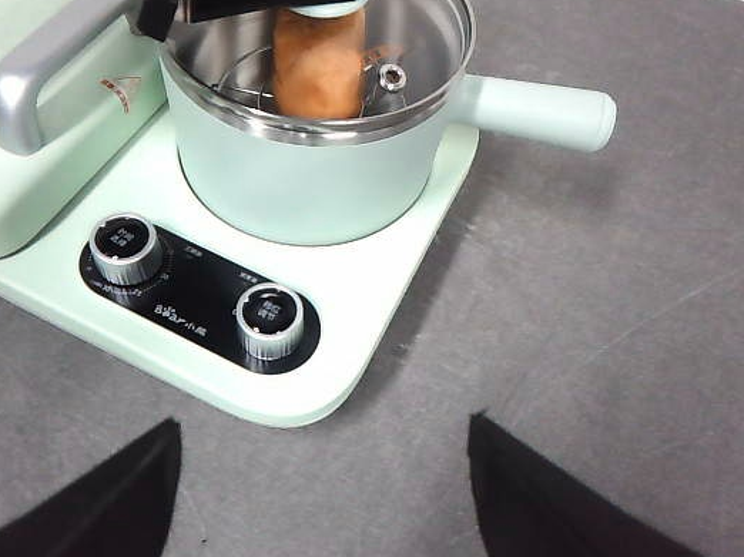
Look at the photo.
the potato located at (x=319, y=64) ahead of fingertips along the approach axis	23.2 cm
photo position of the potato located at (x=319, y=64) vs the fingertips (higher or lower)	higher
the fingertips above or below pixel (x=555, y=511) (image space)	above
